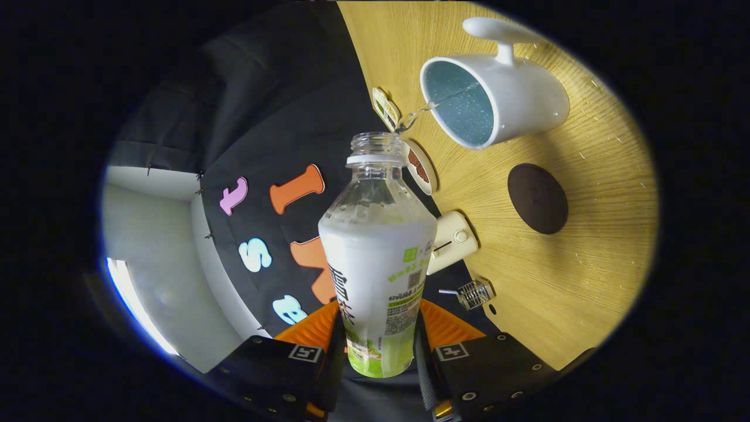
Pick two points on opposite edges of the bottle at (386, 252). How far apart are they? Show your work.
Physical size ≈ 5.2 cm
Endpoints: (329, 266), (433, 241)
Size in pixels = √((433 − 329)² + (266 − 241)²) = 107 px
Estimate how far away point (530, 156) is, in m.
0.152
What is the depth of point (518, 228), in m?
0.249
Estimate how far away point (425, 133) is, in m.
0.398
